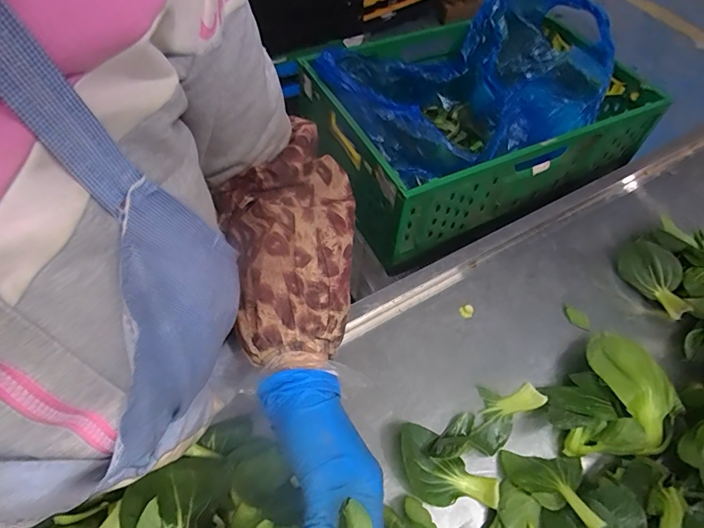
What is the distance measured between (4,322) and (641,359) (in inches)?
19.59

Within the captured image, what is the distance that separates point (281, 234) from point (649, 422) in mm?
371

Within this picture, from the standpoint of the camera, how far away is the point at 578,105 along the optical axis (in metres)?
0.815

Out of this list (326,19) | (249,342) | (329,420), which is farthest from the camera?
(326,19)

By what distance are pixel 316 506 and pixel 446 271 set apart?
1.047 feet

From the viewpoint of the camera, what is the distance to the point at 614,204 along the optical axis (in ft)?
1.944

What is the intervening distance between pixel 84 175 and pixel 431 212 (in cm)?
57.3

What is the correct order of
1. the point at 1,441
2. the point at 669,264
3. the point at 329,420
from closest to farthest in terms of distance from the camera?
the point at 1,441
the point at 329,420
the point at 669,264

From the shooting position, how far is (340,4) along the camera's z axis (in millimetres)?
1227

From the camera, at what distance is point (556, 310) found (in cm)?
50.7

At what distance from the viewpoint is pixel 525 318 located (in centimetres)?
49.9

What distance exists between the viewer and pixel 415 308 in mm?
499

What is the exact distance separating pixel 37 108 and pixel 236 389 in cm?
29.2

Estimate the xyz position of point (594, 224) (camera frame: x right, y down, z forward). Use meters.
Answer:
(0.337, -0.054, 0.593)

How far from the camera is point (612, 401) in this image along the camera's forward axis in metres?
0.403

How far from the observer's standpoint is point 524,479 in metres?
0.386

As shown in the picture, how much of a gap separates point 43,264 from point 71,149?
46 mm

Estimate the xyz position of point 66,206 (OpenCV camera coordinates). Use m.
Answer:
(-0.109, -0.022, 0.167)

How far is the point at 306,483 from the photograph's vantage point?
25.4 centimetres

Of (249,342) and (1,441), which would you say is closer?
(1,441)

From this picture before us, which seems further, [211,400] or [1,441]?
[211,400]

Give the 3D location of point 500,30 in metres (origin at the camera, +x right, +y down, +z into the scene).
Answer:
(0.311, -0.488, 0.902)

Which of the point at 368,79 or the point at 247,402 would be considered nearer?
the point at 247,402
